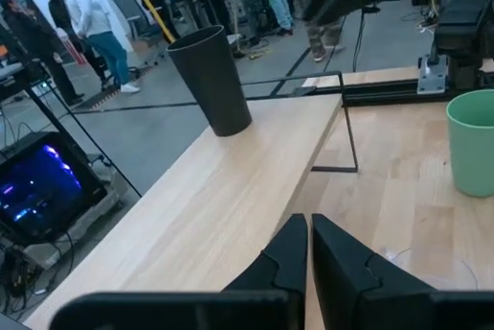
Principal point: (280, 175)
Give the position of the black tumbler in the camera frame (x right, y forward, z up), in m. (-0.094, 0.363, 0.145)
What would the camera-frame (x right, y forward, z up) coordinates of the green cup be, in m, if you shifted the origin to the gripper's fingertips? (0.256, 0.280, 0.098)
